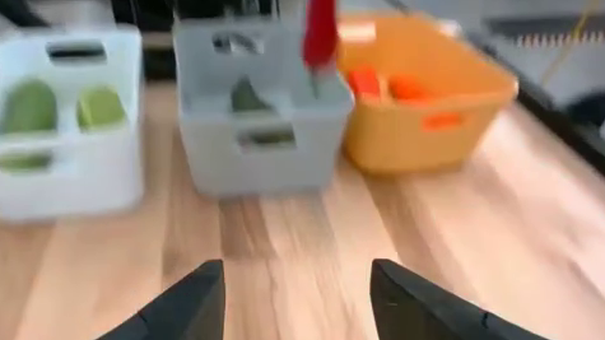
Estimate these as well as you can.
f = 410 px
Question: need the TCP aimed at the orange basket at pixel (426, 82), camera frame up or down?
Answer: up

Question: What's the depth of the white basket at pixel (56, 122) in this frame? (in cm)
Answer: 40.0 cm

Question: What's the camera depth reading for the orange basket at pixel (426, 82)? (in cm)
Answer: 45.4 cm

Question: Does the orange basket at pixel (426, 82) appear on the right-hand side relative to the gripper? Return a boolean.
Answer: true

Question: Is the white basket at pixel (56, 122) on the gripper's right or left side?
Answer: left

